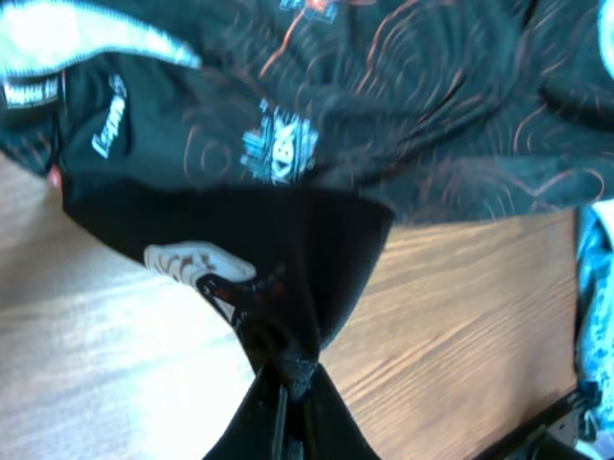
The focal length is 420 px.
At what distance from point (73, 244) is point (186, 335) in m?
0.12

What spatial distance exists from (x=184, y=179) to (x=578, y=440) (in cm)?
74.2

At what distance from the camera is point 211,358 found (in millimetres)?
358

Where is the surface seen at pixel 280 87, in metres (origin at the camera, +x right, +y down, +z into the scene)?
(-0.023, -0.124, 0.360)

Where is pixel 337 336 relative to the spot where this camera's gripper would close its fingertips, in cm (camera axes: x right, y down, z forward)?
(3.4, 7.5, 33.0)

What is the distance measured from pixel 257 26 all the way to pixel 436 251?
0.31m

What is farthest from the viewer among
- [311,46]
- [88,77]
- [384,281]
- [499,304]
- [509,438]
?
[509,438]

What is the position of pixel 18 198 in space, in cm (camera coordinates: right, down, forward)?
(-19.5, -2.1, 27.3)

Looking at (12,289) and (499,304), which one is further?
(499,304)

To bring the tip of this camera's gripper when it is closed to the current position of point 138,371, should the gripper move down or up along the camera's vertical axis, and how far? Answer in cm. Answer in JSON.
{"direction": "down", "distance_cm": 7.9}

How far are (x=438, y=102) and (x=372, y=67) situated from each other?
0.299 ft

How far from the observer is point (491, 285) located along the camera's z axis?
0.55m

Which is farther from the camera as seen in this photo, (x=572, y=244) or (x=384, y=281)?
(x=572, y=244)

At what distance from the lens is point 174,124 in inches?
12.49

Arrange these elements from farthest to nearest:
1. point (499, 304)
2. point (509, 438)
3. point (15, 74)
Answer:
point (509, 438) → point (499, 304) → point (15, 74)

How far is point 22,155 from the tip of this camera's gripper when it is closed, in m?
0.27

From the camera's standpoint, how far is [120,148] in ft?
0.97

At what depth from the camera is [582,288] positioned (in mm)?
657

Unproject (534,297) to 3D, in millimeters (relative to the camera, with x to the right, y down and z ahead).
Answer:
(324, 96, 600)

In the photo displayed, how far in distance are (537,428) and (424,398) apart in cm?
23.2

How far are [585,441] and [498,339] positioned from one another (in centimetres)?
30.2

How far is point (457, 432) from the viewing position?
0.55 meters

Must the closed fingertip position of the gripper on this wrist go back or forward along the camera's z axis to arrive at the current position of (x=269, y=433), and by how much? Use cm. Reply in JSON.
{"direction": "back", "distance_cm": 3.4}

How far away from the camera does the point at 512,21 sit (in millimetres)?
492

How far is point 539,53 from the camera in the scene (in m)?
0.51

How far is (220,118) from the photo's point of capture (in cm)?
33.5

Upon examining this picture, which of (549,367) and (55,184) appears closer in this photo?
(55,184)
